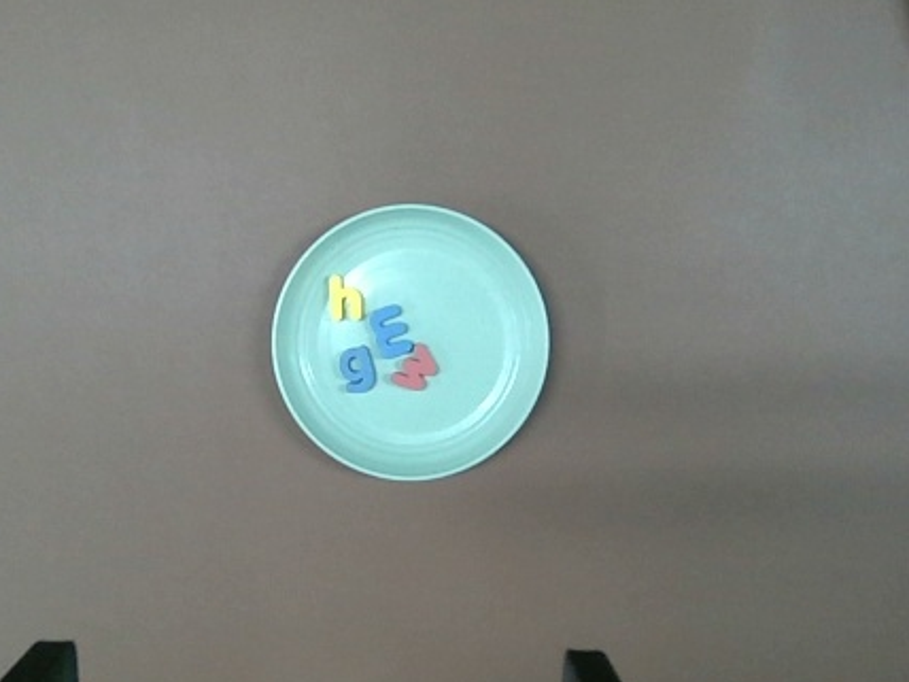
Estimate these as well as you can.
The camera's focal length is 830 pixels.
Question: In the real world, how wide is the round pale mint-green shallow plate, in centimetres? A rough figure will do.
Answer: 20 cm.

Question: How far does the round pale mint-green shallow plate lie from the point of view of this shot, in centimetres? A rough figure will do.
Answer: 61 cm.

